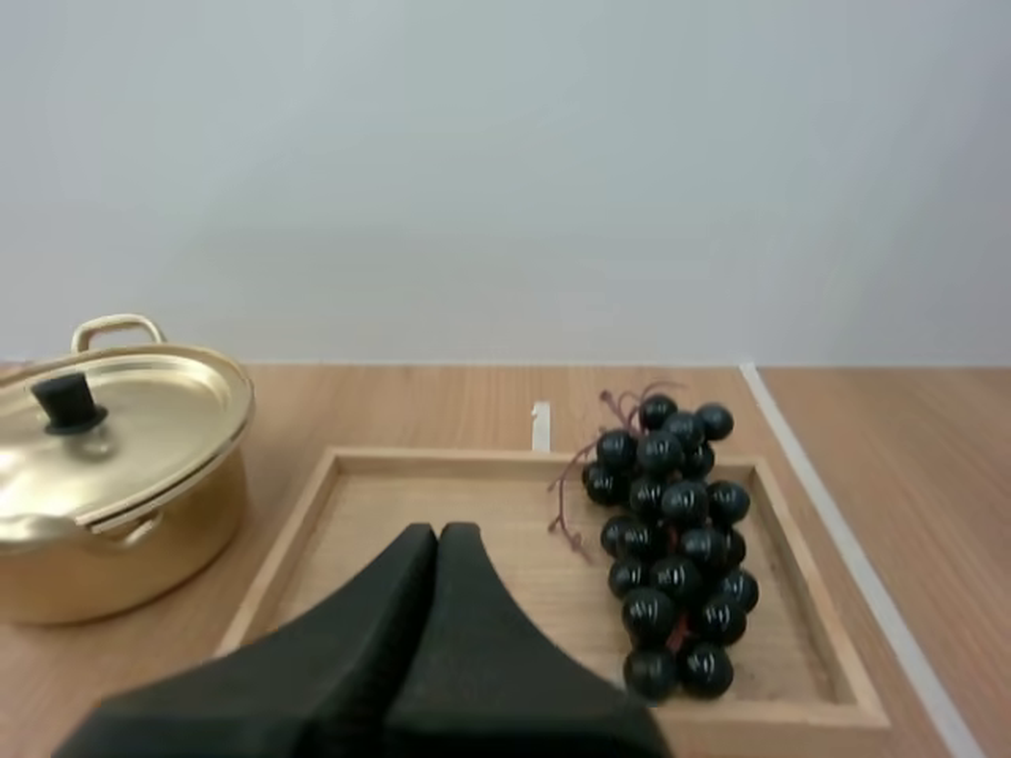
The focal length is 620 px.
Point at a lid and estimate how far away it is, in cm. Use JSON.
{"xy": [103, 427], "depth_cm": 30.4}
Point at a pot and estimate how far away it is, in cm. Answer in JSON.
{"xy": [124, 496], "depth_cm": 26.4}
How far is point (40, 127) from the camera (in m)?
0.427
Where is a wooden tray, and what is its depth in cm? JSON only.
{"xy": [801, 698], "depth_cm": 24.4}
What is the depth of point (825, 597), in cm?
26.8
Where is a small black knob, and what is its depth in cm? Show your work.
Location: (65, 398)
Edge pixels: (60, 376), (81, 432)
Apparent size = √((81 - 60)² + (432 - 376)²) = 60 px
Actual size ≈ 2.9 cm
Depth = focal length × actual size / apparent size = 620 × 2.9 / 60 = 30.0 cm
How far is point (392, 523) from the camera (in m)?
0.337
